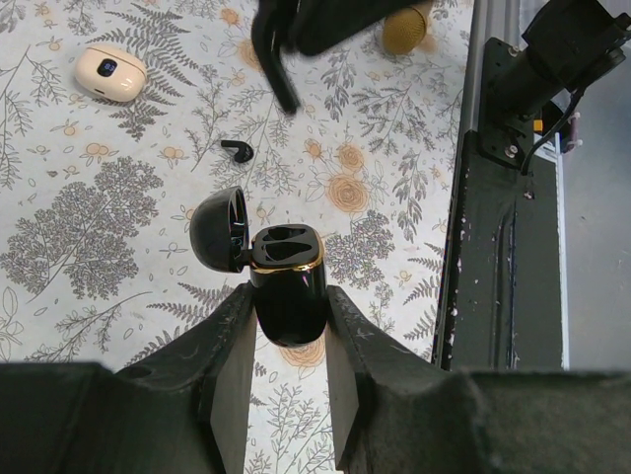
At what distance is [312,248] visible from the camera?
4.94 inches

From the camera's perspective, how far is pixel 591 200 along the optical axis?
517 mm

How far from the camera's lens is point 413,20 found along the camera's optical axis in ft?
1.552

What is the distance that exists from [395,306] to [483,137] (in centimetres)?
23.6

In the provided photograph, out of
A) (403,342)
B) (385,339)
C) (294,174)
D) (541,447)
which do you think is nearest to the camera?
(541,447)

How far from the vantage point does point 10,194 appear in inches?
11.80

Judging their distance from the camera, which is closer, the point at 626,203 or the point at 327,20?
the point at 327,20

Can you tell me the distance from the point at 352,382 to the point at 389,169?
0.374 meters

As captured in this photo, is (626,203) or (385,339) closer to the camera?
(385,339)

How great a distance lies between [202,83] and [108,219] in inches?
6.37

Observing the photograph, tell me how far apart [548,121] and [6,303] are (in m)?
0.600

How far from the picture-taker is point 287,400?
0.312 meters

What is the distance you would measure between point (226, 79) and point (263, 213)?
14.5cm

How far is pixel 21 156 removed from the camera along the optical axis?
1.026 ft

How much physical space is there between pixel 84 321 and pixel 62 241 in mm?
62

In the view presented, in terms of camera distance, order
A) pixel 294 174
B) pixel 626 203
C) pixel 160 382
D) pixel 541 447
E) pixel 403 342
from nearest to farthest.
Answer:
1. pixel 541 447
2. pixel 160 382
3. pixel 403 342
4. pixel 294 174
5. pixel 626 203

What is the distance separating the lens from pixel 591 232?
0.494 m

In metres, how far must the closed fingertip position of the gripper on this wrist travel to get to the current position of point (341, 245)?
0.233

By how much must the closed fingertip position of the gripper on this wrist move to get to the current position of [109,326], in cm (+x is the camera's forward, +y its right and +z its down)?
(14.1, -13.5, 4.2)

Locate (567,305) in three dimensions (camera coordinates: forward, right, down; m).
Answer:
(0.438, 0.255, 0.070)

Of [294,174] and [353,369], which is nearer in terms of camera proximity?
[353,369]

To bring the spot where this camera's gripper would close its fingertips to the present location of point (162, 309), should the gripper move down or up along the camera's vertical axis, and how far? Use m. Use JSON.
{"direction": "down", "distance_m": 0.033}

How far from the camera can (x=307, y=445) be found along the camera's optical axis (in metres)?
0.304

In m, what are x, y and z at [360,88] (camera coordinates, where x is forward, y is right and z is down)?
(0.464, 0.048, -0.161)

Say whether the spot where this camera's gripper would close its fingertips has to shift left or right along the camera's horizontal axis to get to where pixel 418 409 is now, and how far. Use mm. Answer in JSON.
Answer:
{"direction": "right", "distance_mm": 20}

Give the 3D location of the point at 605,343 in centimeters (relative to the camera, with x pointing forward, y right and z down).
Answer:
(43.6, 29.2, 10.7)

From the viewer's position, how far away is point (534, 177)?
0.496 m
